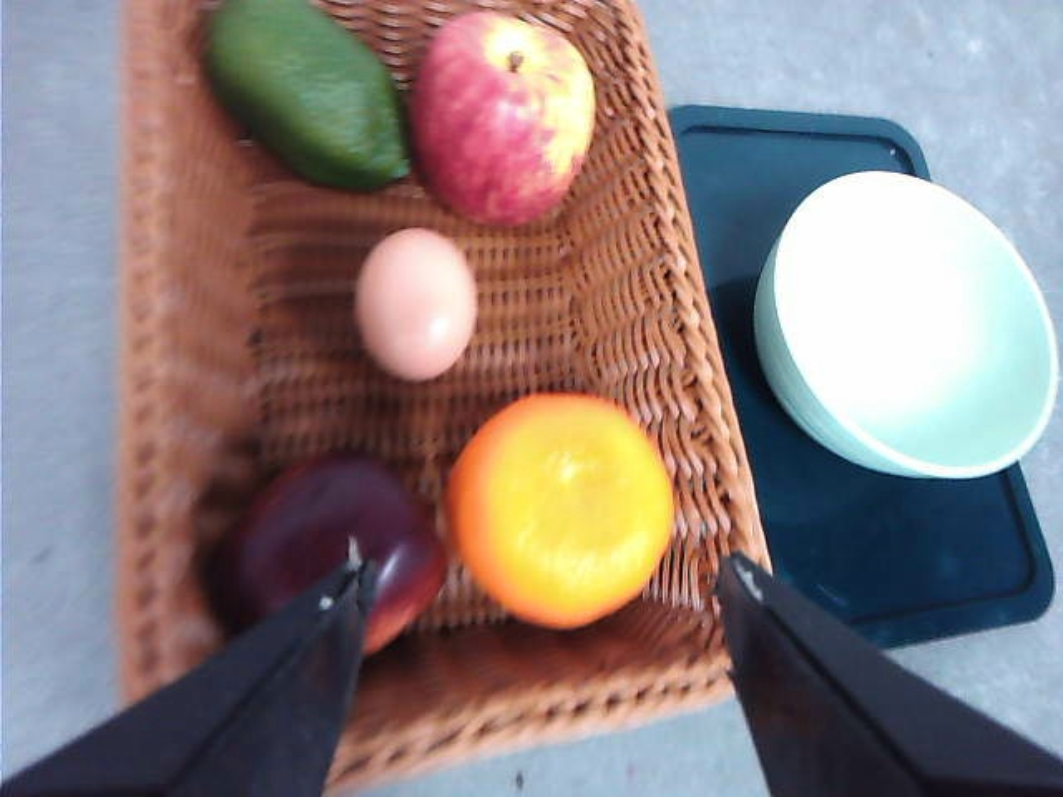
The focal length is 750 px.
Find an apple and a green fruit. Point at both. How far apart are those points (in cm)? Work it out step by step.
Apple: pixel (504, 87), depth ≈ 26.7 cm
Green fruit: pixel (311, 92), depth ≈ 27.0 cm
Gap across the image ≈ 6.9 cm
Depth gap = 27.0 - 26.7 = 0.3 cm
Distance = √(gap across the image² + depth gap²) = √(6.9² + 0.3²) = 6.9 cm
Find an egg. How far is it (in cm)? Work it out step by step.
Pixel: (416, 291)
Edges: (415, 228), (415, 379)
Apparent size = 379 - 228 = 151 px
Real size ≈ 5.7 cm
Distance from the camera = focal length × real size / apparent size = 750 × 5.7 / 151 = 28.3 cm
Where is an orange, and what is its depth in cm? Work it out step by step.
Pixel: (558, 490)
Edges: (481, 428), (640, 586)
Apparent size = √((640 - 481)² + (586 - 428)²) = 224 px
Real size ≈ 7.4 cm
Distance from the camera = focal length × real size / apparent size = 750 × 7.4 / 224 = 24.8 cm
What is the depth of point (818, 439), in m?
0.324
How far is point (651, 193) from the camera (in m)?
0.300
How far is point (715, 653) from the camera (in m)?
0.246
